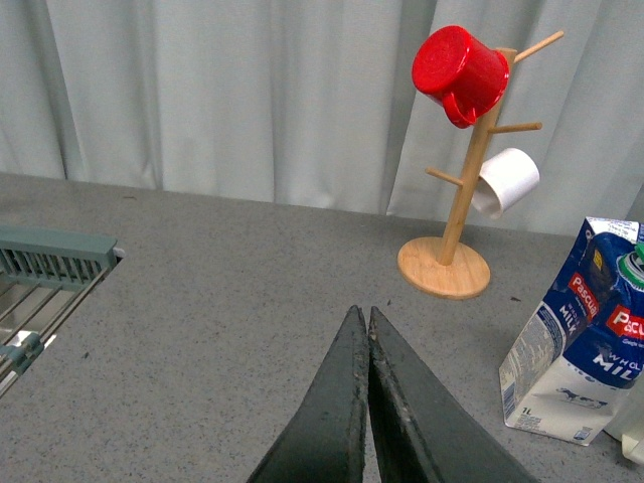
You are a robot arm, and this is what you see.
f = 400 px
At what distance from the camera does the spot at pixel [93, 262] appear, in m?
roughly 0.563 metres
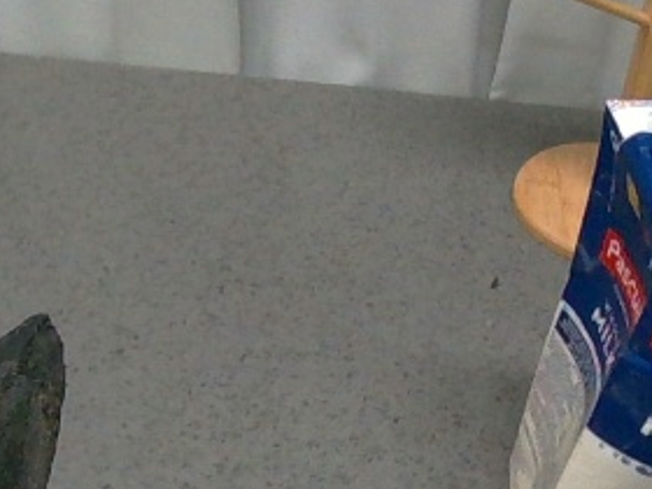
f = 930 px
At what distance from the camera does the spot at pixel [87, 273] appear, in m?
roughly 0.534 metres
